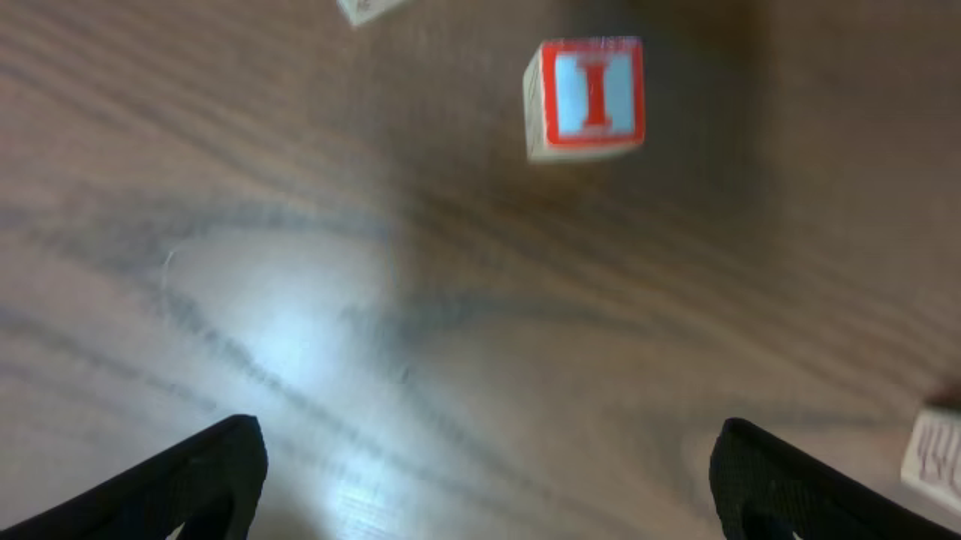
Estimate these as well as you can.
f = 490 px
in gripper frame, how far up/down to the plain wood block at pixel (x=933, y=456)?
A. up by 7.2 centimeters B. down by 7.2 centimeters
B
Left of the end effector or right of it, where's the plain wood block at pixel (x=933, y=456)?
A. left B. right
B
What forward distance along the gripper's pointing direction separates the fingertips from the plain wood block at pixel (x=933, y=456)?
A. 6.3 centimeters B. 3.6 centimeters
A
